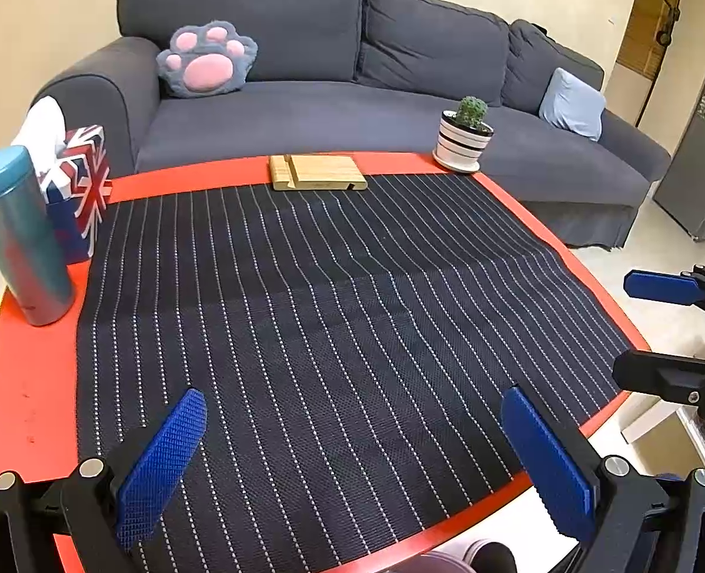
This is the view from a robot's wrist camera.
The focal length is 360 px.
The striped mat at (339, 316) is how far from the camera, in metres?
0.320 m

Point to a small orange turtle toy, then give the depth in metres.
not in this picture

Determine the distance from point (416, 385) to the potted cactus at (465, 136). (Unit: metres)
0.437 m

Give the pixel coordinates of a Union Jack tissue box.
(77, 186)

